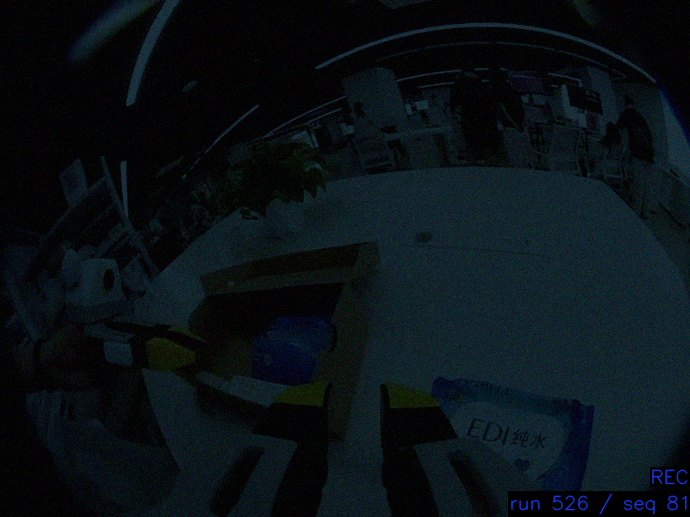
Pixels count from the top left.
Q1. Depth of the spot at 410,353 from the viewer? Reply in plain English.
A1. 26.0 cm from the camera.

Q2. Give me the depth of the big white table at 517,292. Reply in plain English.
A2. 26.7 cm.

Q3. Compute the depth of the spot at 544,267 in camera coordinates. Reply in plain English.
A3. It's roughly 27.8 cm from the lens.

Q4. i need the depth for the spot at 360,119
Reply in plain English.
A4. Estimated at 437.2 cm.

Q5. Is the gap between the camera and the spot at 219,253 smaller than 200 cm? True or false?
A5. true

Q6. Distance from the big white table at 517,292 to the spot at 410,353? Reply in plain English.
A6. roughly 18.1 cm

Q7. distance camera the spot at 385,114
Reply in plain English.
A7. Roughly 420.9 cm.

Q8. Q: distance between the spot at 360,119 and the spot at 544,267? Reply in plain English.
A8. Looks like 549.0 cm.

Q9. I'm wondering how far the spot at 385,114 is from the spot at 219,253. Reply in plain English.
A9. 508.9 cm

